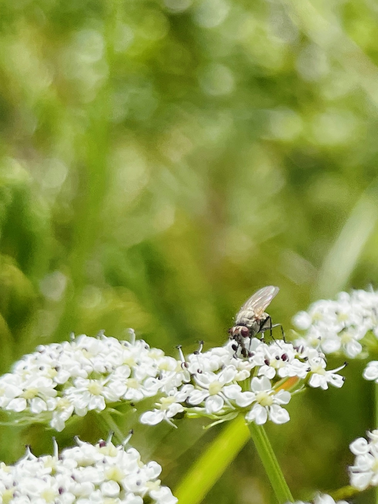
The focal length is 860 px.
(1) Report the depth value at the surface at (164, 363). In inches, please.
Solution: 2.6in
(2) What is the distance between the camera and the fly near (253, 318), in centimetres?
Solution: 7.3cm
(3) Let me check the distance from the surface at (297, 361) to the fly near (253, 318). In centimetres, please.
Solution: 1.0cm
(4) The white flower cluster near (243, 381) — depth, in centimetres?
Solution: 6.4cm
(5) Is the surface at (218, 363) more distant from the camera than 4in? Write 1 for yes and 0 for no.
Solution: 0
